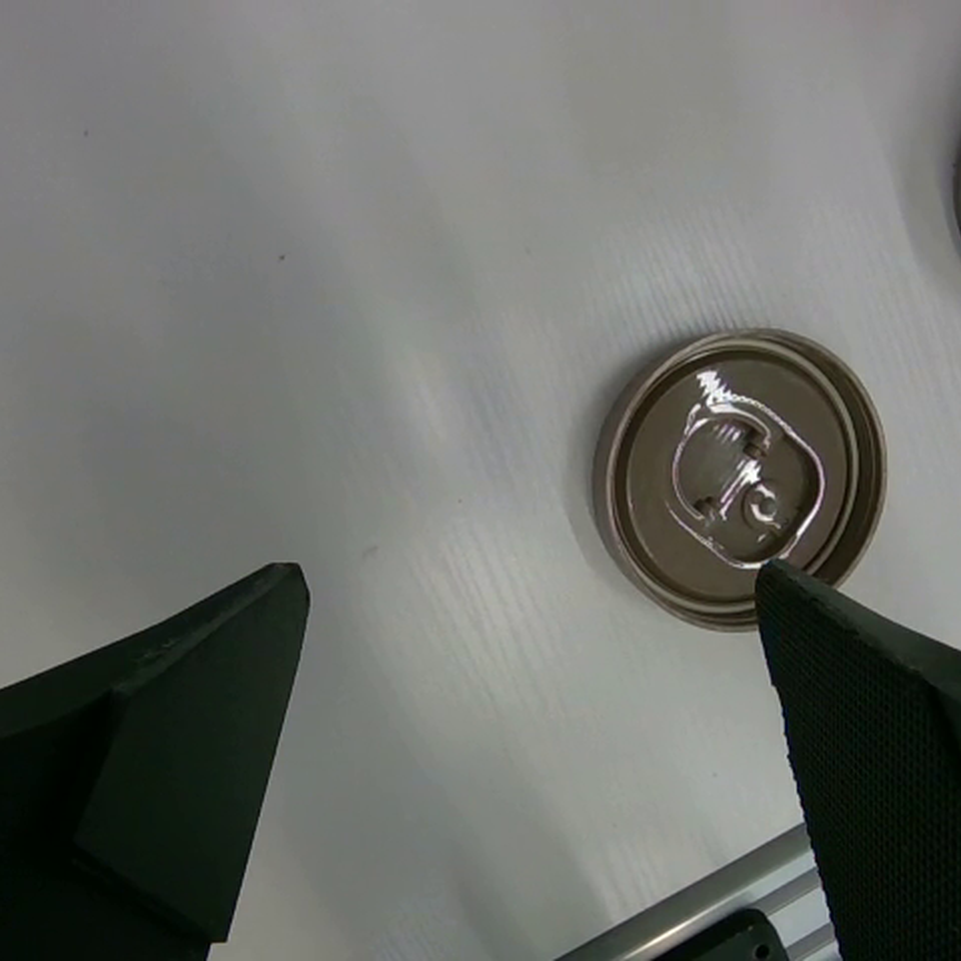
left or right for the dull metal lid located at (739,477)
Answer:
right
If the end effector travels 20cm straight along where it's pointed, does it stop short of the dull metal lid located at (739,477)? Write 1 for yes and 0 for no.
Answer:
0
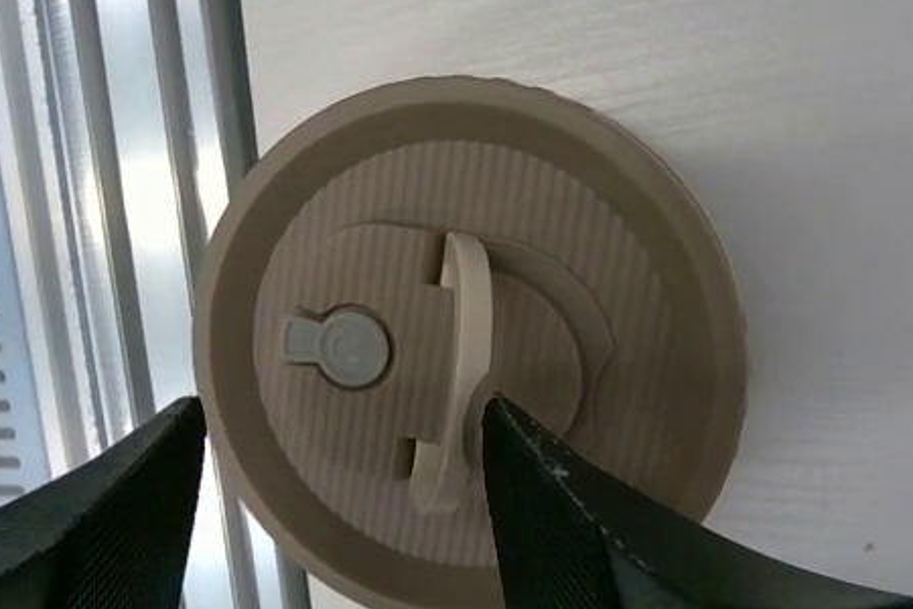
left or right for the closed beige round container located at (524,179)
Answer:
right
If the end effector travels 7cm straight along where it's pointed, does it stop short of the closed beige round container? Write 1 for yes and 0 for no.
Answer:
0
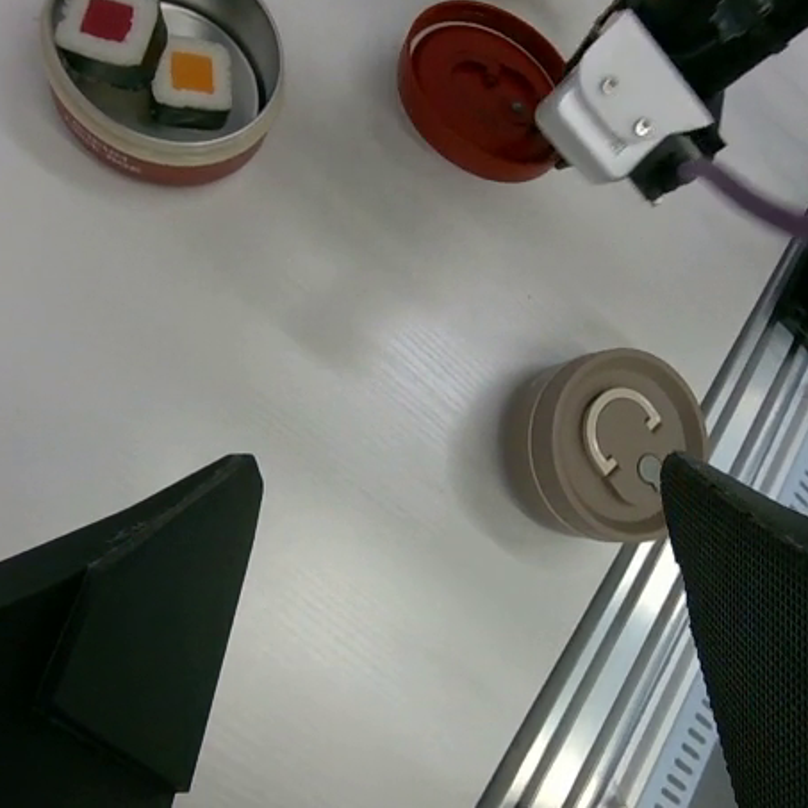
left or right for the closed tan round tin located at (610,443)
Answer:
right
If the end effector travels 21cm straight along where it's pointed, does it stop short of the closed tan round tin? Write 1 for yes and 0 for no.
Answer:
0
